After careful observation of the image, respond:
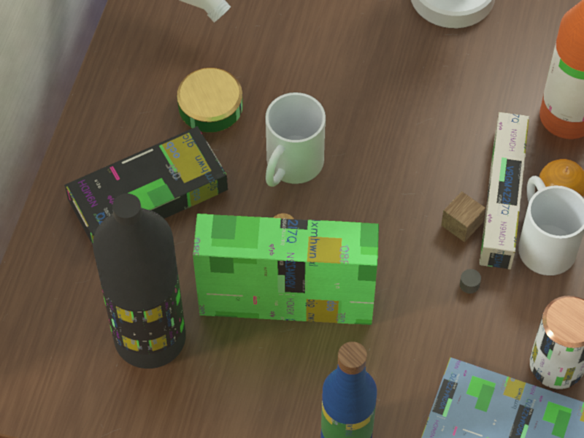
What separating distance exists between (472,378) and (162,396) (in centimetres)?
37.0

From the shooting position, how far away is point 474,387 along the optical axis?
74.06 inches

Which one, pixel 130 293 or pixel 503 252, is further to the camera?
pixel 503 252

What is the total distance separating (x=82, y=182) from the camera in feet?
6.556

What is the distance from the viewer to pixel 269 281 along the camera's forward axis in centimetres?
185.7

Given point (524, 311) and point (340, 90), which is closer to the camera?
point (524, 311)

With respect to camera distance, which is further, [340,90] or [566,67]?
[340,90]

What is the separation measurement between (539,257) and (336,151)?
30.6 cm

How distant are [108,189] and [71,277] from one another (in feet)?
0.392

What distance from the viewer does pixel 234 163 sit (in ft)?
6.747

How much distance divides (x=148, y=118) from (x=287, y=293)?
357 mm

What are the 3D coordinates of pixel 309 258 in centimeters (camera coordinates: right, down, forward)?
(2.0, 4.5, 181.2)

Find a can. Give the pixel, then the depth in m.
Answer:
(210, 100), 2.064 m

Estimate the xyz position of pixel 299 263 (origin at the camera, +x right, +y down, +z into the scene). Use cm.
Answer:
(0.9, 5.1, 181.6)

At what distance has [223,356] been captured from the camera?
6.294ft

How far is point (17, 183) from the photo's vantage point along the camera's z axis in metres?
2.151

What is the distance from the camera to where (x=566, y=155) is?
2.063 meters

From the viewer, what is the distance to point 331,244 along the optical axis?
182.1cm
